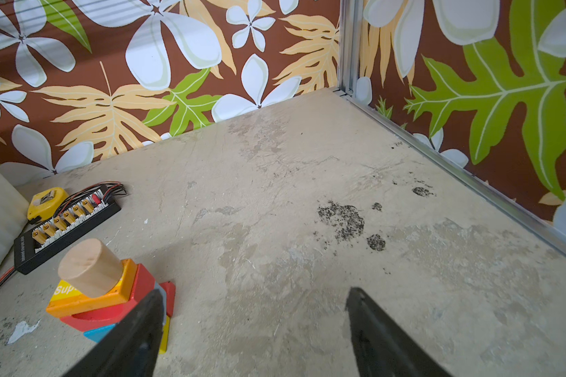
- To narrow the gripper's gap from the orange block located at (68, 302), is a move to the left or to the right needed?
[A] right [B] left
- [B] left
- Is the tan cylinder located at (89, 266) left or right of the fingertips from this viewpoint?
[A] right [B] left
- [B] left
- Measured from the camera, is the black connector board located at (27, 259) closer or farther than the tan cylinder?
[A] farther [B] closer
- [A] farther
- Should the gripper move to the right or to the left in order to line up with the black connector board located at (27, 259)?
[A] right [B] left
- [B] left
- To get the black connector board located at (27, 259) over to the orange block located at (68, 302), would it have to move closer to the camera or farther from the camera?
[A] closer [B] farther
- [A] closer
